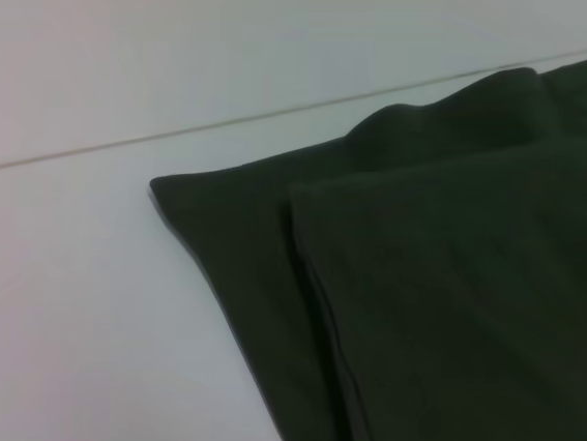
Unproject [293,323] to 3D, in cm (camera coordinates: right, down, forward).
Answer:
(0.0, 4.3, 26.0)

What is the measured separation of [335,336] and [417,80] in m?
0.185

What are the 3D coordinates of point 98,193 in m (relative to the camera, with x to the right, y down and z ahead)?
(-0.091, -0.013, 0.297)

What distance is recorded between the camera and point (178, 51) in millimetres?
373

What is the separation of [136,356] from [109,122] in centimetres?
13.7

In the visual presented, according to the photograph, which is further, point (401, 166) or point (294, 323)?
point (401, 166)

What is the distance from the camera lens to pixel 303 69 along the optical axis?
1.218ft

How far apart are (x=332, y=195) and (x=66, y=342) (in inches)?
5.26

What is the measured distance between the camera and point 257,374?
0.801 feet

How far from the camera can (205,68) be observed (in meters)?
0.364

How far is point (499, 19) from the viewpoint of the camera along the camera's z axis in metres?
0.425

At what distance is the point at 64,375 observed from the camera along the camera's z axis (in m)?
0.239

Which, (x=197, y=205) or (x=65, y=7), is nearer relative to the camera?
(x=197, y=205)

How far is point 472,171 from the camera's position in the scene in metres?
0.324

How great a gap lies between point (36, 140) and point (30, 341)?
0.114 meters

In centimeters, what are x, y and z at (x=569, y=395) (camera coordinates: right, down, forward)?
(10.9, 6.9, 24.9)

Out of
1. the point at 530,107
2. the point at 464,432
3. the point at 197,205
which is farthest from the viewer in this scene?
the point at 530,107

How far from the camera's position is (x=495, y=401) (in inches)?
9.72

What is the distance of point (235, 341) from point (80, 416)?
0.062 m

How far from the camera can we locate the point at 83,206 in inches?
11.46

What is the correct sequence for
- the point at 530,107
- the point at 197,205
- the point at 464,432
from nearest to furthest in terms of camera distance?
1. the point at 464,432
2. the point at 197,205
3. the point at 530,107

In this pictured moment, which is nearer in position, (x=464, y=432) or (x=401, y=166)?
(x=464, y=432)

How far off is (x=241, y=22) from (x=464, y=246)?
205mm
